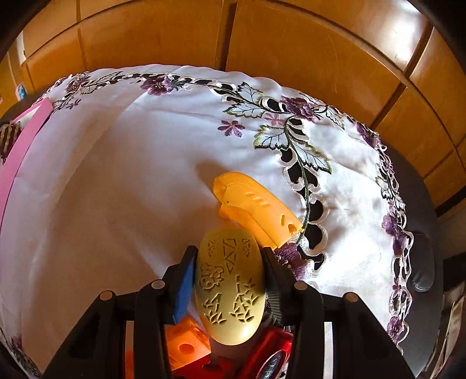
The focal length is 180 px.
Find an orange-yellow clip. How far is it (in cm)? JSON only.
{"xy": [256, 204], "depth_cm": 11.8}
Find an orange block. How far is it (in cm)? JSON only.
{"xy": [186, 347], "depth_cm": 7.0}
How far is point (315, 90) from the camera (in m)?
0.289
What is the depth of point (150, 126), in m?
0.166
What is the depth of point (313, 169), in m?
0.175
